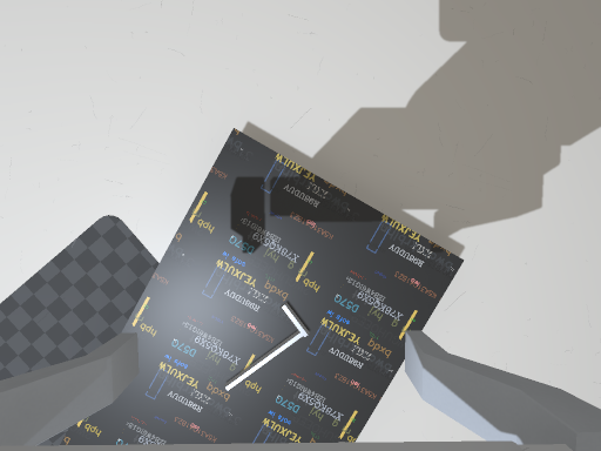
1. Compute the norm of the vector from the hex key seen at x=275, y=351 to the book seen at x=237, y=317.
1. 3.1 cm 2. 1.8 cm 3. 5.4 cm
1
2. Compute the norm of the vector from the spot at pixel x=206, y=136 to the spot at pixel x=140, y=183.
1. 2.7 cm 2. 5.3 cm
2
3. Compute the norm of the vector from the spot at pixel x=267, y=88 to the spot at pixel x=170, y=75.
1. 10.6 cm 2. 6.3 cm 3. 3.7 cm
2
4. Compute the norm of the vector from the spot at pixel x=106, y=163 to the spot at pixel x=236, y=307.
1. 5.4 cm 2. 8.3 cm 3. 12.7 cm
3
